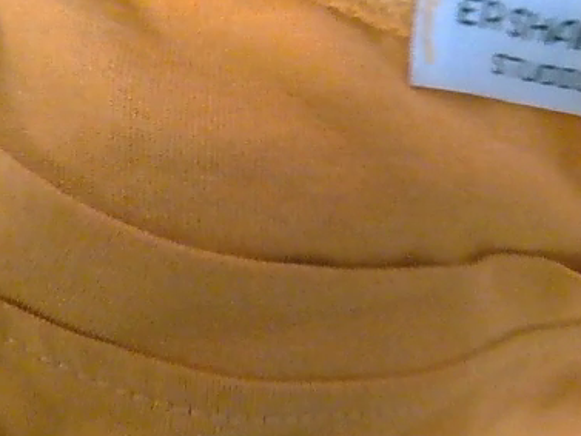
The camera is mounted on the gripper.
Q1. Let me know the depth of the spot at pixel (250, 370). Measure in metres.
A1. 0.097 metres

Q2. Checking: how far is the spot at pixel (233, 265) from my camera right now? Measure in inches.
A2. 3.7 inches

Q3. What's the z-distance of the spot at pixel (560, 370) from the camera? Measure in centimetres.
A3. 11.3 centimetres

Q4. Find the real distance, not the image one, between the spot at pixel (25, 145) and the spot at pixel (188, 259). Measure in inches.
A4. 1.2 inches

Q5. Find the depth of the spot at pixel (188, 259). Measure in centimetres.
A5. 9.4 centimetres

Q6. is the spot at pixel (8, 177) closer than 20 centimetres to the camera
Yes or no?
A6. Yes

